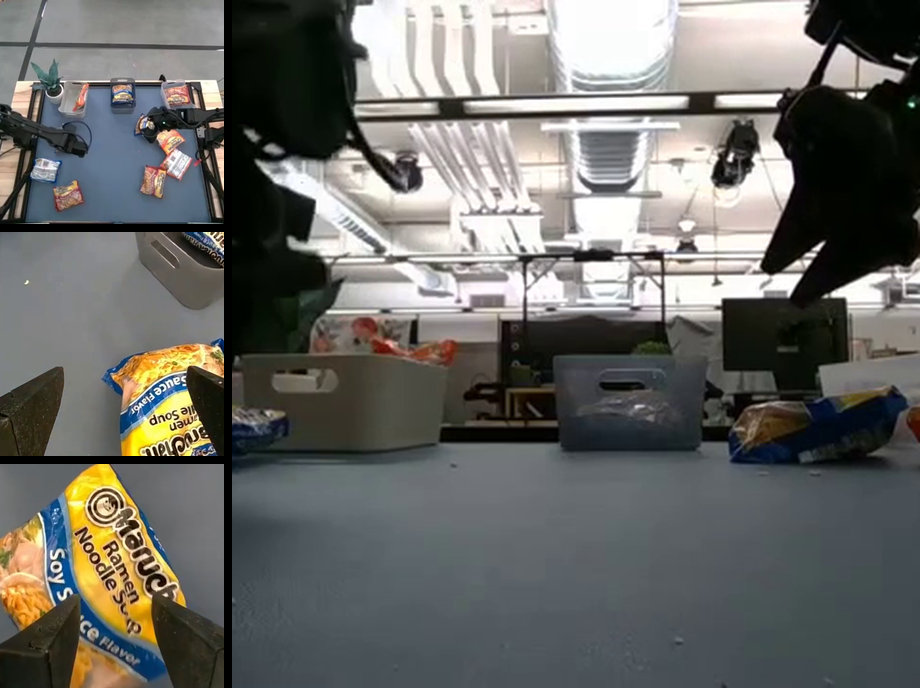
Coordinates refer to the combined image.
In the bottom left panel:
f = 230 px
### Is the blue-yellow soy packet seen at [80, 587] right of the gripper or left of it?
The answer is left.

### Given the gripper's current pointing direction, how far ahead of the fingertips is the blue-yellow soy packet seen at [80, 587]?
Approximately 1.5 cm.

